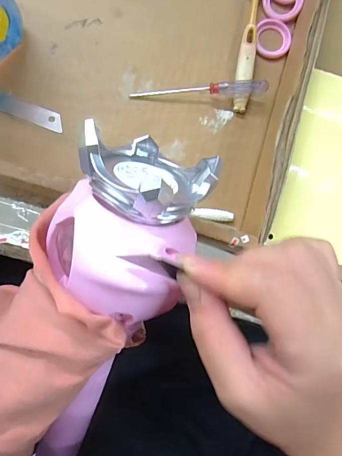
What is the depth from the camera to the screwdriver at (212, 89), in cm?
32.4
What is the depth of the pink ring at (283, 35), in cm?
33.8
